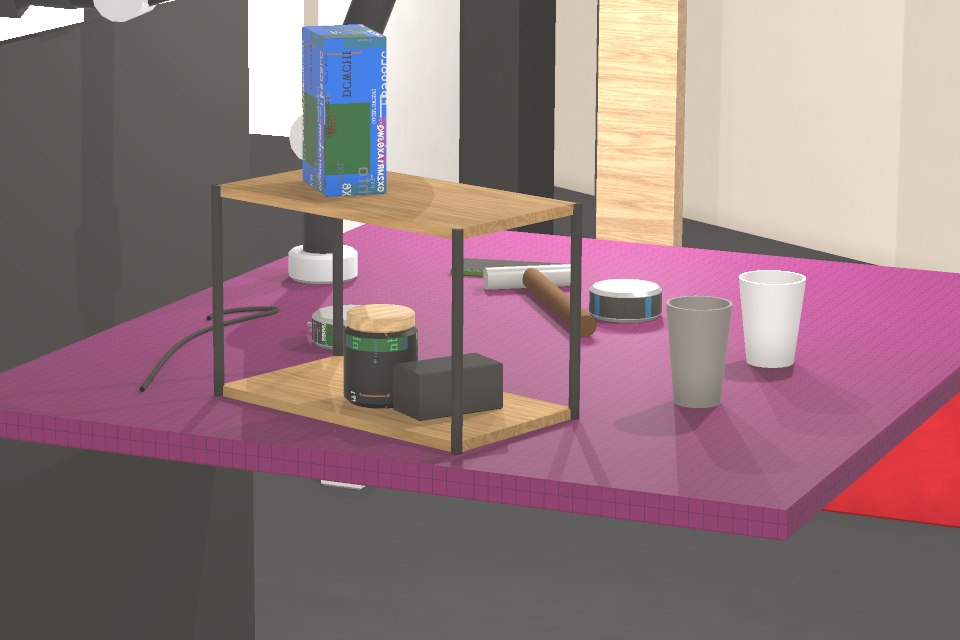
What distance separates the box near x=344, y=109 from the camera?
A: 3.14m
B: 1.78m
A: 3.14m
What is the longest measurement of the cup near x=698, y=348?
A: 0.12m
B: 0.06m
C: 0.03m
A: 0.12m
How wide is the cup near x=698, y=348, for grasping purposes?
0.06m
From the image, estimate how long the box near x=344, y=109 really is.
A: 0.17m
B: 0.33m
A: 0.17m
